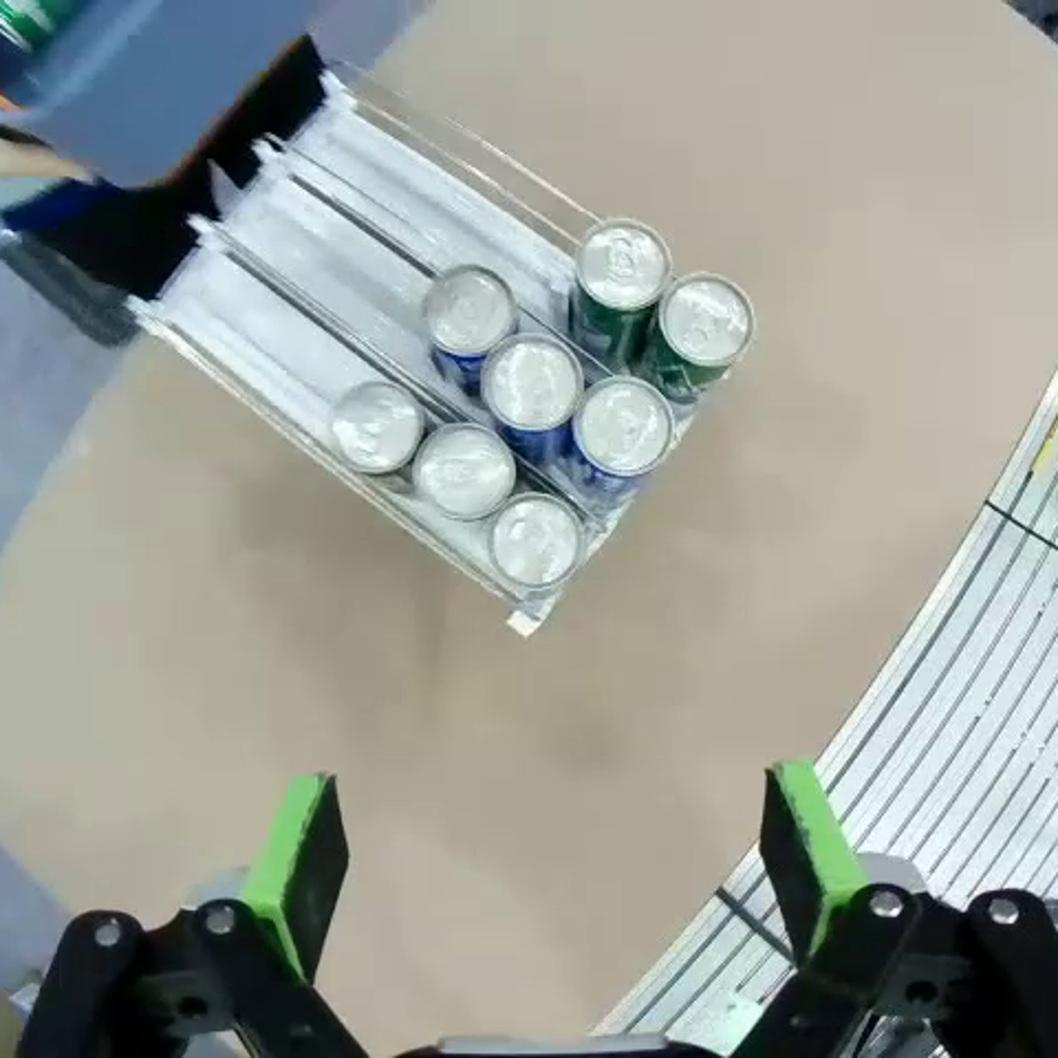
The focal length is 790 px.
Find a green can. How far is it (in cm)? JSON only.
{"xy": [622, 258], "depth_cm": 40.8}
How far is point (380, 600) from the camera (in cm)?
54.1
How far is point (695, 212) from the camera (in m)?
0.55
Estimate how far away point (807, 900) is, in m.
0.11
